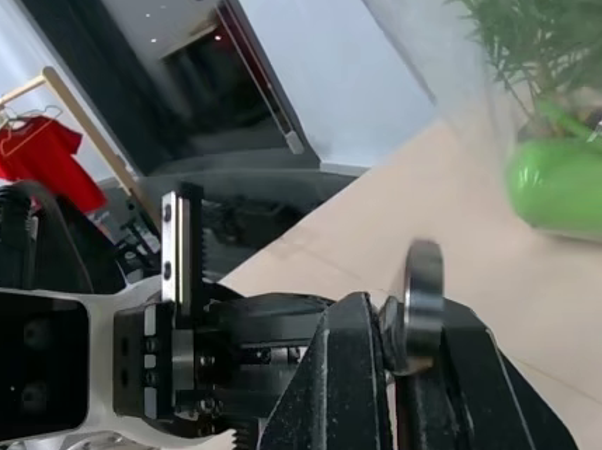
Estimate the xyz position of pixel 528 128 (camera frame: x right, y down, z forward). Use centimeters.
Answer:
(16.4, -6.9, 39.4)

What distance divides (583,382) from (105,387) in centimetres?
29.8

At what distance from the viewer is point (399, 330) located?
71 mm

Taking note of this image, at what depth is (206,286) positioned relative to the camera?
196 millimetres

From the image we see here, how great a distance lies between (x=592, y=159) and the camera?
1.231ft

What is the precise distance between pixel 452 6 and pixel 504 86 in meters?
0.068

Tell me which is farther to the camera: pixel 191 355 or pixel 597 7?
pixel 597 7

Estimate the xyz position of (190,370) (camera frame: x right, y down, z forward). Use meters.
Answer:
(-0.035, 0.046, 0.173)

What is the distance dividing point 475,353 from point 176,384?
0.411 ft

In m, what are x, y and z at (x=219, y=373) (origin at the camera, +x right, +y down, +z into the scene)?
(-0.026, 0.047, 0.175)

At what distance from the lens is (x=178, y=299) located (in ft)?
0.610

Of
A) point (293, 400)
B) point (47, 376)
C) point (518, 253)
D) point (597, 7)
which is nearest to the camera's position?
point (293, 400)

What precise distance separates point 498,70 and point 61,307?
335 mm

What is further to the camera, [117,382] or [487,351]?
[117,382]

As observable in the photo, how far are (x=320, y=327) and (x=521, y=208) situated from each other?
36.4 centimetres

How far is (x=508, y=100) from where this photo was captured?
40.4 cm

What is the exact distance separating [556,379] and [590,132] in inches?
6.55

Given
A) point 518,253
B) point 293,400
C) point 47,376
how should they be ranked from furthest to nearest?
point 518,253 → point 47,376 → point 293,400

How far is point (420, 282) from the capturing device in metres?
0.070

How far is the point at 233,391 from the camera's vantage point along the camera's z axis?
0.560 ft

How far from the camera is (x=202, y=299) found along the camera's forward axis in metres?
0.188

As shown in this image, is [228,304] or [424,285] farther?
[228,304]

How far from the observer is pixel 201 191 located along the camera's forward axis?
203 millimetres
